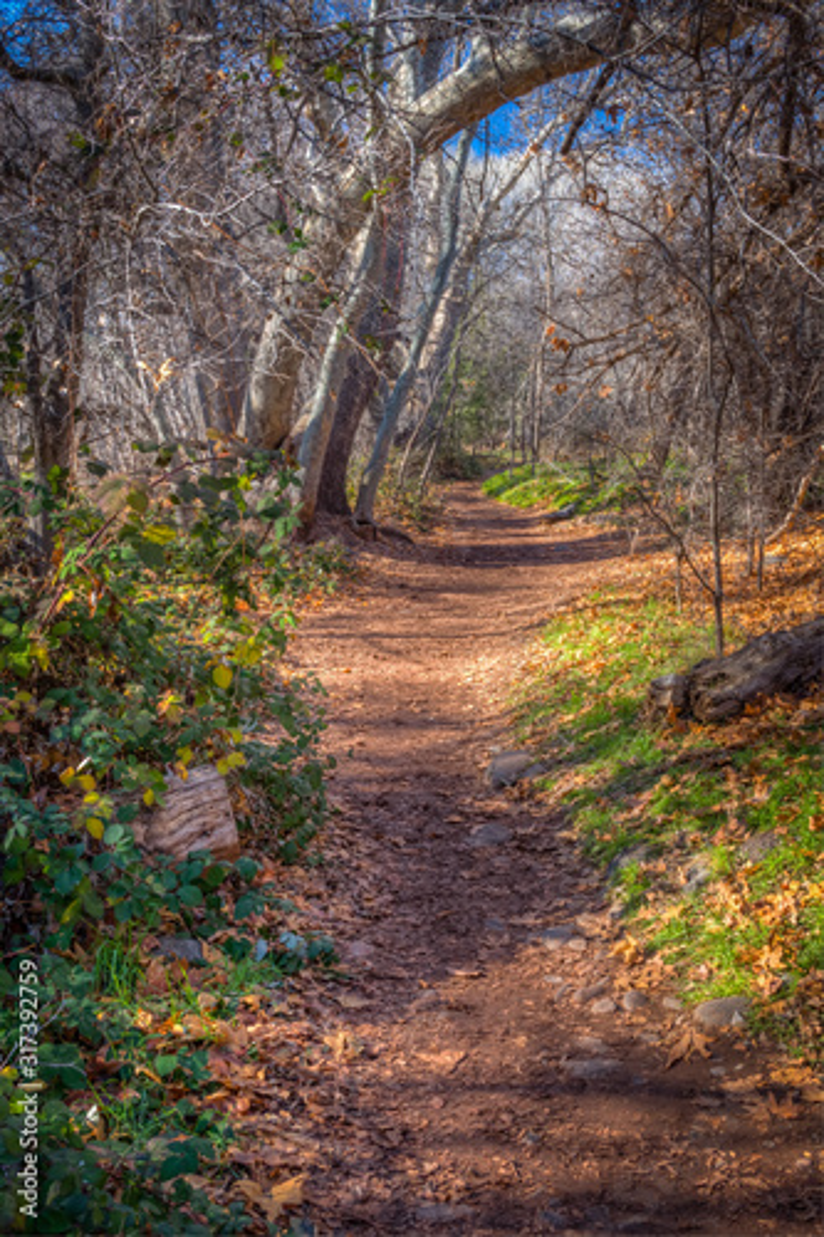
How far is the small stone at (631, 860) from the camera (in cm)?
459.0
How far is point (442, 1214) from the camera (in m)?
2.523
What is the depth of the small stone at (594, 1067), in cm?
322.1
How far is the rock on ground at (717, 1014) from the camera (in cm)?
334.6
